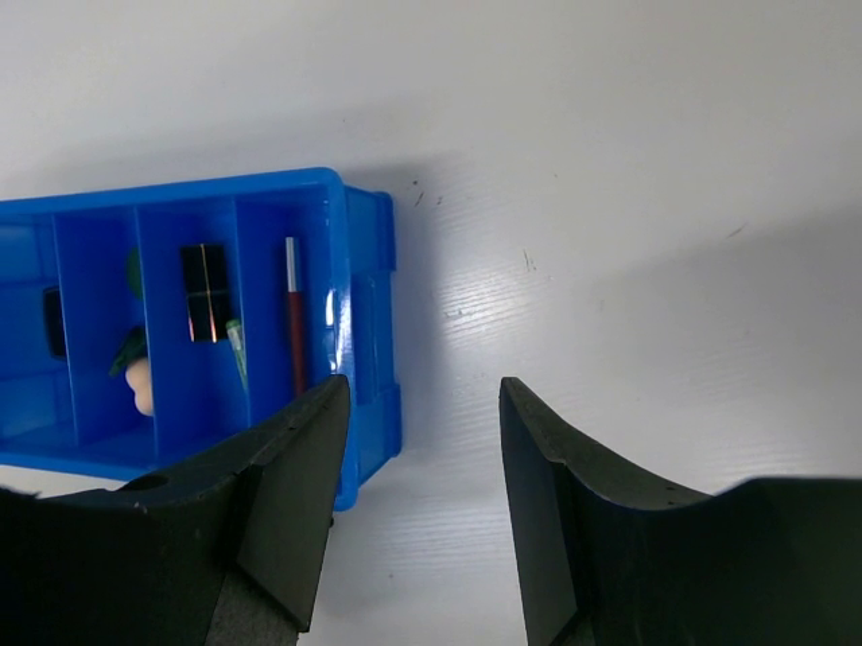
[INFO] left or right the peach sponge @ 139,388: left
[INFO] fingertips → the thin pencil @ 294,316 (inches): 10
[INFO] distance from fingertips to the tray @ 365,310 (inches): 7
